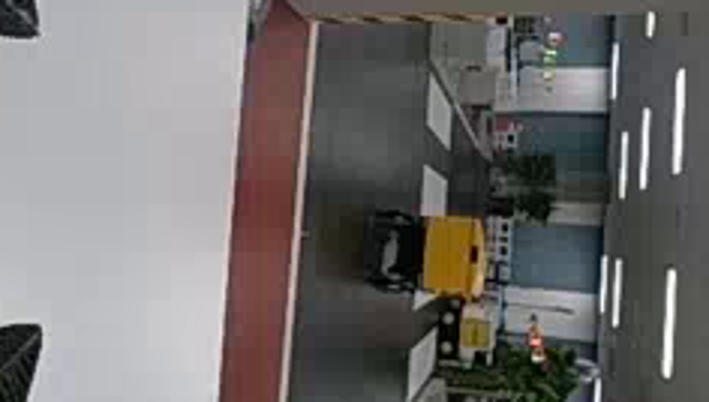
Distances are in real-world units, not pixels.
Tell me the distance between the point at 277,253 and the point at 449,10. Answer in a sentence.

The 3D distance between the point at 277,253 and the point at 449,10 comes to 1.26 metres.

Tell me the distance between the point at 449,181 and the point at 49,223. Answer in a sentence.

The 3D distance between the point at 449,181 and the point at 49,223 comes to 8.43 metres.

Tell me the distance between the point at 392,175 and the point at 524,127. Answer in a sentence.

The 3D distance between the point at 392,175 and the point at 524,127 comes to 9.79 metres.

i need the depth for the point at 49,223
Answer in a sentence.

Judging by eye, the point at 49,223 is 0.32 metres from the camera.

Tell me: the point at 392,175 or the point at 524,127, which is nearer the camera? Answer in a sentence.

Between the point at 524,127 and the point at 392,175, the nearer to the camera turns out to be the point at 392,175.

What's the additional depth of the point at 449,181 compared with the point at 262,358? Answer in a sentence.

How much farther the point at 449,181 is than the point at 262,358 from the camera: 5.84 metres.

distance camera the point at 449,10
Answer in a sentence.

The point at 449,10 appears at a camera distance of 2.70 metres.

